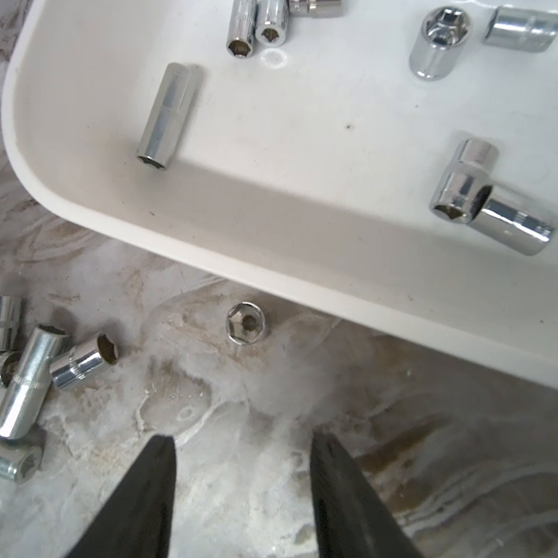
Please check if the fingers are aligned to the mid-frame upright socket within 3 cm. (yes/no) Answer: Yes
How far ahead of your fingertips is the mid-frame upright socket, counting only the way the gripper faces in centimeters? Tell me briefly. Answer: About 7.2 cm, forward only.
